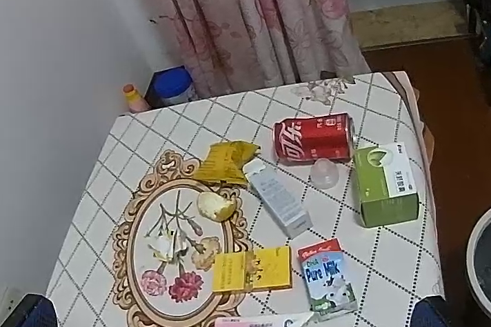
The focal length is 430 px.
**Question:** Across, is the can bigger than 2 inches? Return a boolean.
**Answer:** true

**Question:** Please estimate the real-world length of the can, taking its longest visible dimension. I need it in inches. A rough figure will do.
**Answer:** 4 inches

